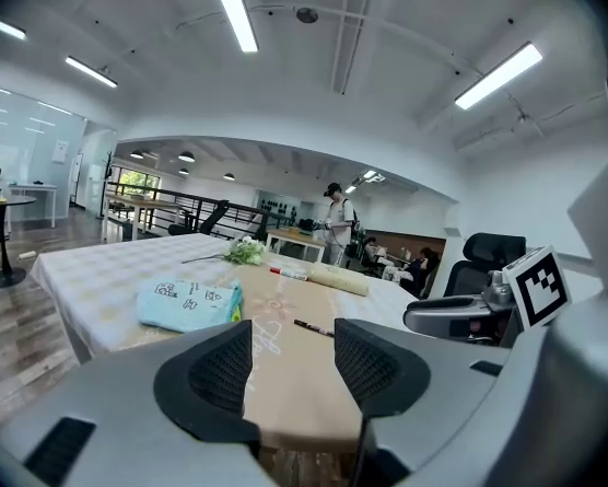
The distance between the lens and the spot at pixel (150, 205) is 205 centimetres.
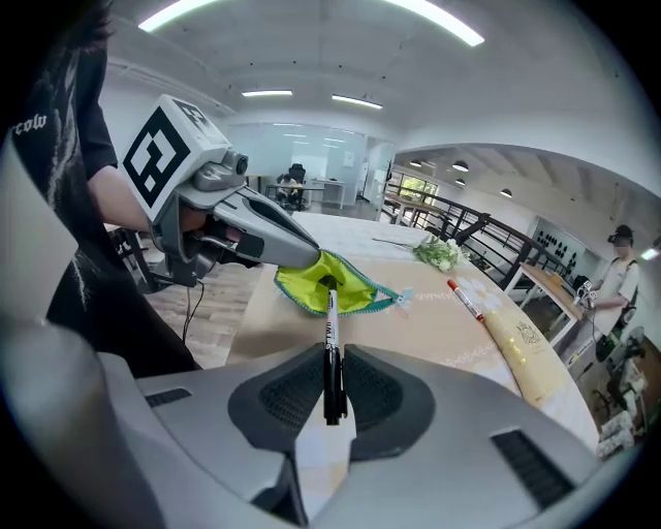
The distance between the lens and the spot at pixel (260, 332) is 21 centimetres.
